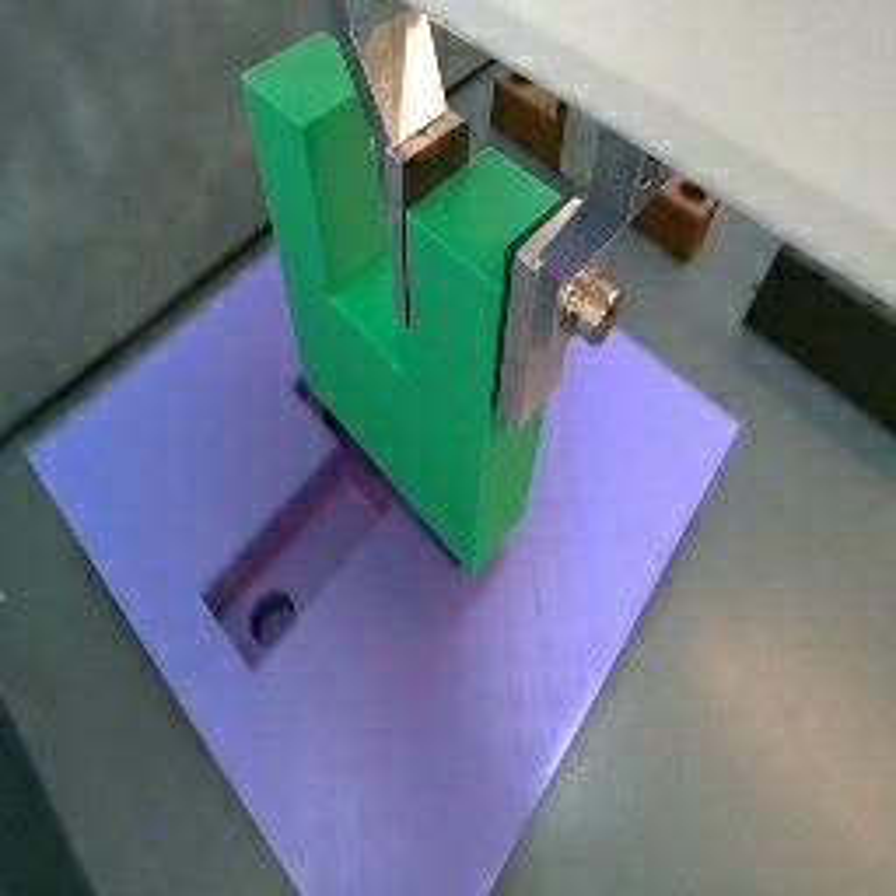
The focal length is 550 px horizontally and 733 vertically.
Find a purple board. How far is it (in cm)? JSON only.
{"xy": [414, 712], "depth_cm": 19.8}
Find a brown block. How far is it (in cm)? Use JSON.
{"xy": [680, 215], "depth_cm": 36.8}
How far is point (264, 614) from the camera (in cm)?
24.2
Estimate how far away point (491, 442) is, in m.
0.155
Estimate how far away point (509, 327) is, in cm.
12.3
